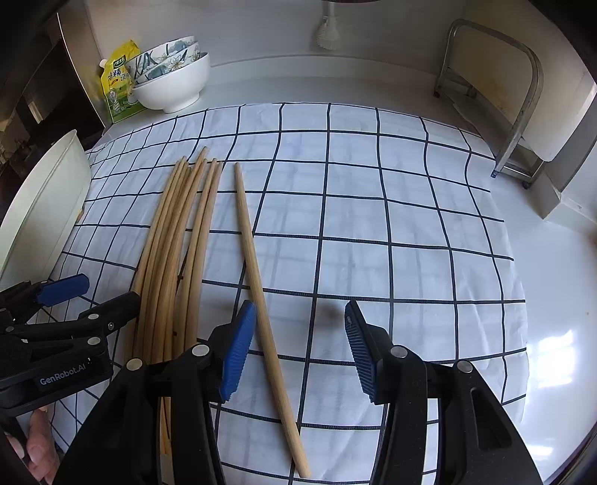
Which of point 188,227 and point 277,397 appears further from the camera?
point 188,227

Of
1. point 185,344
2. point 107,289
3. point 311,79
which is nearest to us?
point 185,344

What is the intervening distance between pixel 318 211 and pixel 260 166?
2.83 inches

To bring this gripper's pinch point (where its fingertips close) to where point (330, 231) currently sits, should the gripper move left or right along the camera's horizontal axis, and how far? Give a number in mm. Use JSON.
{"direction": "right", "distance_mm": 19}

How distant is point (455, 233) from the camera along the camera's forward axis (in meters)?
0.15

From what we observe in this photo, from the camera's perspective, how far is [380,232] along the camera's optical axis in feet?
0.50

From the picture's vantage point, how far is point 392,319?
0.12 meters

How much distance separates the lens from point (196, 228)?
15.7 centimetres

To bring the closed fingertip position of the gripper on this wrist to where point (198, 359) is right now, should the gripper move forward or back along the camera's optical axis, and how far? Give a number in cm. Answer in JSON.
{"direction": "back", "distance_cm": 5.8}

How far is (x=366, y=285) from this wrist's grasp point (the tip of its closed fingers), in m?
0.04

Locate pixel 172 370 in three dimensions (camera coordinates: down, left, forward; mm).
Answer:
(44, 49, 69)

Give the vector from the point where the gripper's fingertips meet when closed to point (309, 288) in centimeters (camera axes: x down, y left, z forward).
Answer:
(-1.6, -0.5, 0.9)

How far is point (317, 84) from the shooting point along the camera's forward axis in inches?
11.27

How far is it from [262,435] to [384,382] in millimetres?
83

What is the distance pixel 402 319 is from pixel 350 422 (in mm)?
68

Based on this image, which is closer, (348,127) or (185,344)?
(185,344)

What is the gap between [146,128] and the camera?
231mm

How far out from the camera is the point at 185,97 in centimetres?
25.7

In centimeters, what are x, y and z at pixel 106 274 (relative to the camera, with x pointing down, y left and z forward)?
(1.8, 17.1, 14.8)

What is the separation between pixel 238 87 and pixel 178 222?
0.972ft

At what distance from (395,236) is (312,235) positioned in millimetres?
58

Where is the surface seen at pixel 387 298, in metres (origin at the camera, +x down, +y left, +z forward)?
(0.027, -0.053, 0.131)

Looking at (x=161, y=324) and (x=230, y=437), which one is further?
(x=161, y=324)

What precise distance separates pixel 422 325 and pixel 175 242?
17.7 cm

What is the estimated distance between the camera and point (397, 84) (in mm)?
288

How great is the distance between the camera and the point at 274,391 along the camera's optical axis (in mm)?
110

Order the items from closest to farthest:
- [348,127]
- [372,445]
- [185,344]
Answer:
[372,445]
[185,344]
[348,127]
